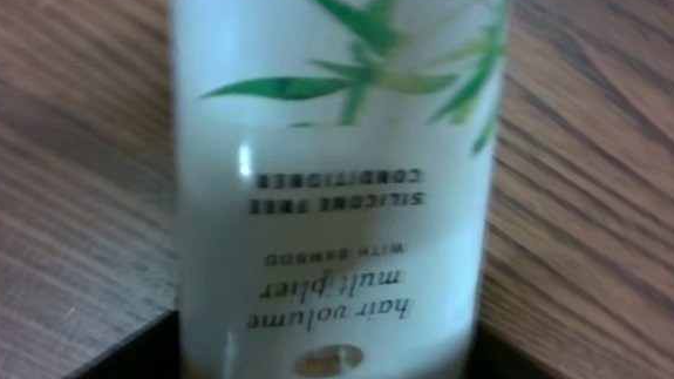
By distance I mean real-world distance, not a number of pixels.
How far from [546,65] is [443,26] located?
0.131 ft

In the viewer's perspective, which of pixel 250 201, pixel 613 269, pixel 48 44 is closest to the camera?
pixel 250 201

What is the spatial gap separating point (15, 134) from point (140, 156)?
29mm

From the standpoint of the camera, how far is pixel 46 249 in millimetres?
89

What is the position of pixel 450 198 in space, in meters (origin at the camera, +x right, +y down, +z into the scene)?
(0.020, 0.002, 0.069)

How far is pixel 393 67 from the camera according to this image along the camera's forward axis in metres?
0.06

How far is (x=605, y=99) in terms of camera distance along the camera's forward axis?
92 mm

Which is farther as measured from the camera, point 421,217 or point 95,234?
point 95,234

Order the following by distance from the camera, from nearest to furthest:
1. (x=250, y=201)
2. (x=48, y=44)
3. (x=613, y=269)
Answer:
(x=250, y=201)
(x=48, y=44)
(x=613, y=269)

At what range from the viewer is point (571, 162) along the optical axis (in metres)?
0.09

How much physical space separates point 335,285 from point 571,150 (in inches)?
2.71

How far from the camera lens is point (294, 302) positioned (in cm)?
6.3

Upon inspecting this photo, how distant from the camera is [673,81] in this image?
92 millimetres

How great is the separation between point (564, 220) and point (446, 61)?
0.06m

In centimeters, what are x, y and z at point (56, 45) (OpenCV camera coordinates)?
(-6.2, -3.2, 8.1)

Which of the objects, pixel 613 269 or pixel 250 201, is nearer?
pixel 250 201

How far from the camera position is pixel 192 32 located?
0.197ft

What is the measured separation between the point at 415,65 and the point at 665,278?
94mm

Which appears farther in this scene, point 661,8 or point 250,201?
point 661,8

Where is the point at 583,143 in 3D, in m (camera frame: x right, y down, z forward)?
(0.059, -0.011, 0.094)

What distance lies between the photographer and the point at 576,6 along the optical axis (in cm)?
8.7

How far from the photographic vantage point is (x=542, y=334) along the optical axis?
103 mm
